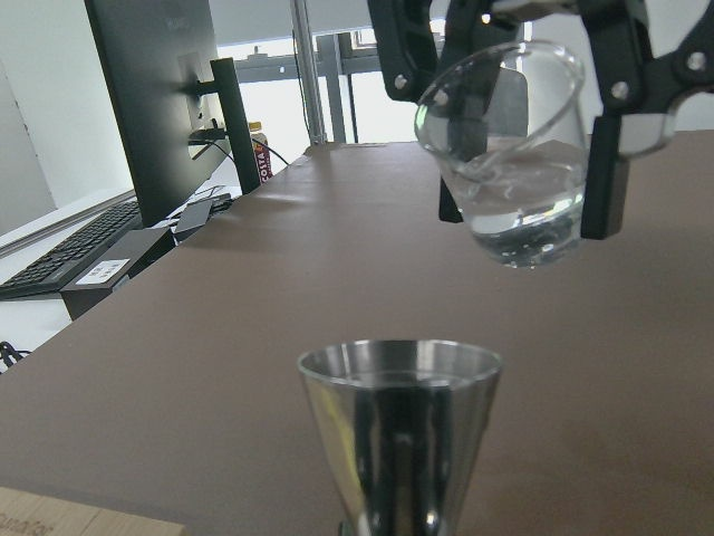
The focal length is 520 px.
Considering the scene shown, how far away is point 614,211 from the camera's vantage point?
0.529 feet

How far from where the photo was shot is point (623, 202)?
16.6cm

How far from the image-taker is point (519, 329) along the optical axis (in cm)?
48.7

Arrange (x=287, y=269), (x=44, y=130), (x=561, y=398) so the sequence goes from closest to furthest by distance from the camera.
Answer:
(x=561, y=398) → (x=287, y=269) → (x=44, y=130)

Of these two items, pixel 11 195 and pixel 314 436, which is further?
pixel 11 195

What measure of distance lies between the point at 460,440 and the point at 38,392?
496 millimetres

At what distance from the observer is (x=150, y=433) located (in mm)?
415

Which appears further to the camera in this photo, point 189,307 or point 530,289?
point 189,307

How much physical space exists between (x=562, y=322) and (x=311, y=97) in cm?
84.8

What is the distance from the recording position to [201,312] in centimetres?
58.4

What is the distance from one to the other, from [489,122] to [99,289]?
725 mm

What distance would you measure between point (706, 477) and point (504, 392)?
0.140 m

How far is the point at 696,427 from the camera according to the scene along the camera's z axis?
1.178 feet

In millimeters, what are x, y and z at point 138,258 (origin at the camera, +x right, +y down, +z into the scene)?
(-352, -20, 835)

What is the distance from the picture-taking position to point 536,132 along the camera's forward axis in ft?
0.480

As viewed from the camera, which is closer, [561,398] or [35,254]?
[561,398]

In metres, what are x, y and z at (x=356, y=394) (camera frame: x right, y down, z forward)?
(0.000, 0.025, 0.107)

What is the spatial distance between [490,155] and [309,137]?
3.610 feet

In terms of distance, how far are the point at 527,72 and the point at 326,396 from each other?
4.15 inches

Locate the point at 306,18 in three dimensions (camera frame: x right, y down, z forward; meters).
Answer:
(-0.108, -0.531, 1.091)

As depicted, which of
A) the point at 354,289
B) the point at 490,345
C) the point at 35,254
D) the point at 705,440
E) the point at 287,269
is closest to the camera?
the point at 705,440

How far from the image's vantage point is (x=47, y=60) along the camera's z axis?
76.11 inches

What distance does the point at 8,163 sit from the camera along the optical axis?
1952 mm
